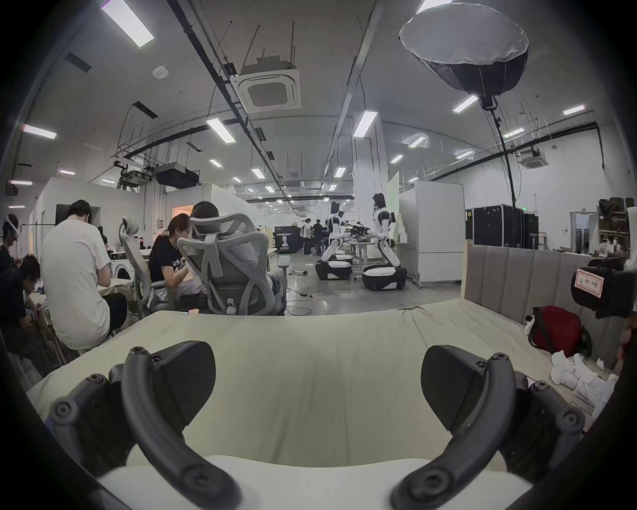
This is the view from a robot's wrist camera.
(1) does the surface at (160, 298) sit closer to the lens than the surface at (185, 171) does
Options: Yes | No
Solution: Yes
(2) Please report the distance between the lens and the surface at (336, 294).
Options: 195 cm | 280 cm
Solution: 280 cm
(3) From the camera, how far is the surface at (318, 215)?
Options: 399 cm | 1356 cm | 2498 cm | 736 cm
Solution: 736 cm
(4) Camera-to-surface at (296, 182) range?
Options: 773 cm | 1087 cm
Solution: 773 cm
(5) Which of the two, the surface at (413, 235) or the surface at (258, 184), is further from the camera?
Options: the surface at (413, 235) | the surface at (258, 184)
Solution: the surface at (258, 184)
